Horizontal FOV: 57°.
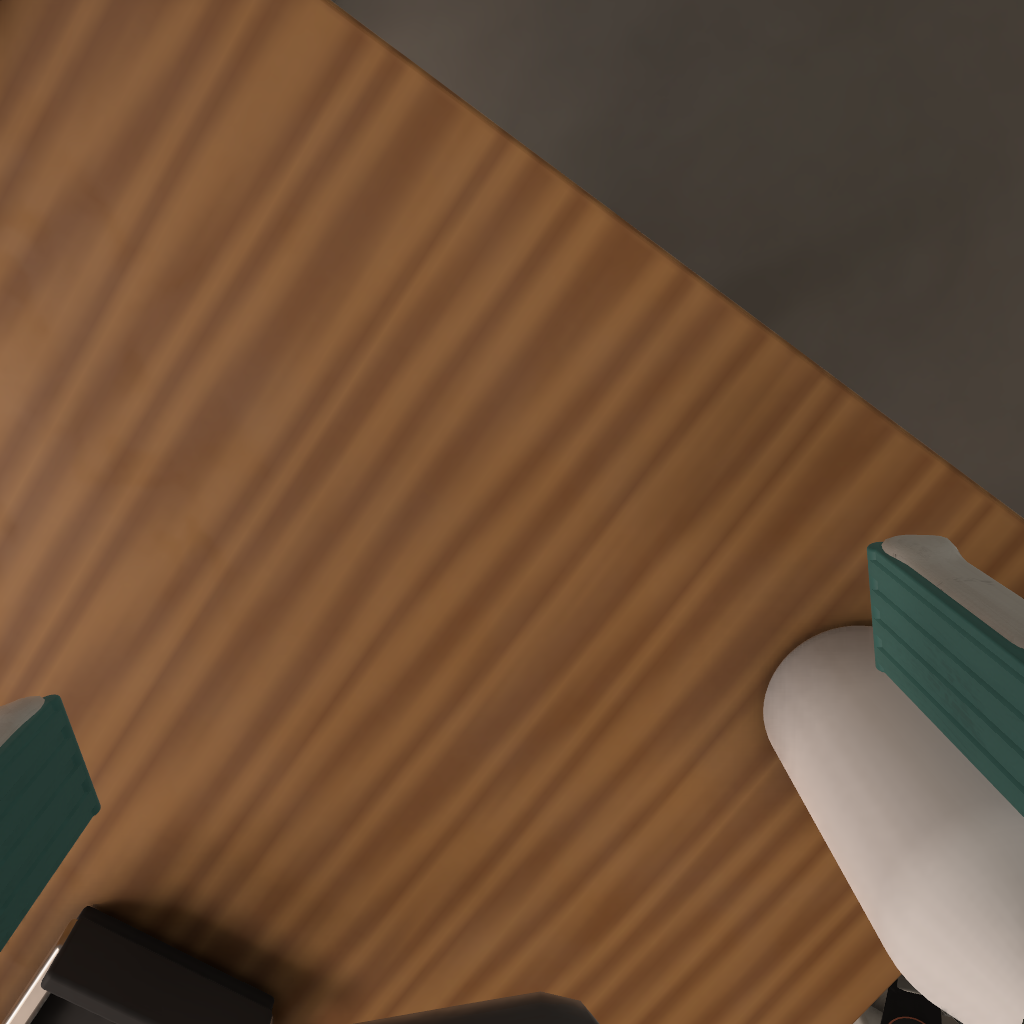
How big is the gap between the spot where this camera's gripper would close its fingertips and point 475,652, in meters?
0.151

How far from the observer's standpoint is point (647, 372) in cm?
29.3

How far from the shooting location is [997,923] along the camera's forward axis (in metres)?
0.205

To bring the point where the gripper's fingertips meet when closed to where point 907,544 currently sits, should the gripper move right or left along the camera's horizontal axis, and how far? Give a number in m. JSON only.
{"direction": "right", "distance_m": 0.073}

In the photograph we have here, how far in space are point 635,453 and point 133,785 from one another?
0.690ft

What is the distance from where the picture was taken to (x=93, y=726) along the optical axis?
0.324 meters

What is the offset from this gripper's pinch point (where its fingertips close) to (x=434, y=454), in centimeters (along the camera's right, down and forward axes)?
(-1.8, -4.8, 12.9)

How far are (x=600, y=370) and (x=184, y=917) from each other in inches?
9.91

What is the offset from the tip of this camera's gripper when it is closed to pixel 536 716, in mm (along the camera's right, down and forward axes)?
(16, 42, 158)

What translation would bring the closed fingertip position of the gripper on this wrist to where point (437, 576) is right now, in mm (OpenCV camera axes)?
(-18, -8, 141)

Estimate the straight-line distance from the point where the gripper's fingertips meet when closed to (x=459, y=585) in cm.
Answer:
14.3

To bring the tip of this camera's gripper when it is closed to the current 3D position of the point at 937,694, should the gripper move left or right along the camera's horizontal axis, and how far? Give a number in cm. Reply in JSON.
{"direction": "right", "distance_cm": 7.4}

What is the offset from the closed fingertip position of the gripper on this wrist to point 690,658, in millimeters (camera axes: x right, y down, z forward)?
(69, 21, 154)

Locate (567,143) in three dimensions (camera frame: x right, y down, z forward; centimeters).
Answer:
(5.9, -39.4, 100.2)

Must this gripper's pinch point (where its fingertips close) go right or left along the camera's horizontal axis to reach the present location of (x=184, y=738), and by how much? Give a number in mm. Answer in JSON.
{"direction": "left", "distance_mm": 107}

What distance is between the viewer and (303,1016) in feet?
1.195

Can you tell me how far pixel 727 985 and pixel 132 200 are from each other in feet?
1.150

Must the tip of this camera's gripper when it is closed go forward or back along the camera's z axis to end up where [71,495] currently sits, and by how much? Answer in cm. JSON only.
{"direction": "forward", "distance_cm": 12.9}

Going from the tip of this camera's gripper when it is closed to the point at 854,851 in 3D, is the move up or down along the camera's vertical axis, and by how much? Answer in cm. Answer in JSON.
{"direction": "down", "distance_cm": 6.0}

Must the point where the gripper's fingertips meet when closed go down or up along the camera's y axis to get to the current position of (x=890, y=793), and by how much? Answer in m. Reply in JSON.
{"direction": "down", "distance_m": 0.043}
